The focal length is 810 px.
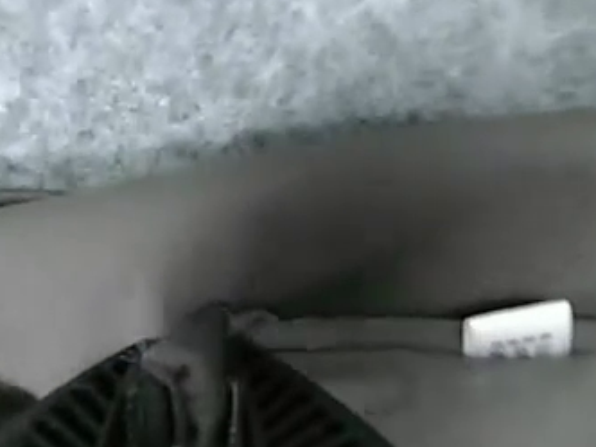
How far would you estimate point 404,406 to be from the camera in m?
0.142

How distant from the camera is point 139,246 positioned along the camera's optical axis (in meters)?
0.129

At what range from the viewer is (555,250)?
13.6 cm

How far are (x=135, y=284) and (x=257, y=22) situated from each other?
46mm

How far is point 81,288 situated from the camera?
132mm

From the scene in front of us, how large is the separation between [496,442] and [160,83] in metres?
0.084

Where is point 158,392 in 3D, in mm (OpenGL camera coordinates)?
(-21, -25, -119)

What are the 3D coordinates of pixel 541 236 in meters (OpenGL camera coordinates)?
(0.038, -0.002, -0.134)

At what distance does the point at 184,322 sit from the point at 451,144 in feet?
0.167

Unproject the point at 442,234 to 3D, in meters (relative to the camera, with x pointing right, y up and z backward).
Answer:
(0.023, -0.002, -0.134)

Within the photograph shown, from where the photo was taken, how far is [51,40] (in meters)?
0.118

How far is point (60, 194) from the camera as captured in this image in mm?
129

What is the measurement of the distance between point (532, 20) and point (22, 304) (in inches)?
3.59

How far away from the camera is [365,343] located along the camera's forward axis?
139 mm

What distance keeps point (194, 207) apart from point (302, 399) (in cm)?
3.5

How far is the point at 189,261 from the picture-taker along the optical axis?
131 millimetres

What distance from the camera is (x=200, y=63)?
123mm

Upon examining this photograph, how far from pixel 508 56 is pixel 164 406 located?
7.3 cm
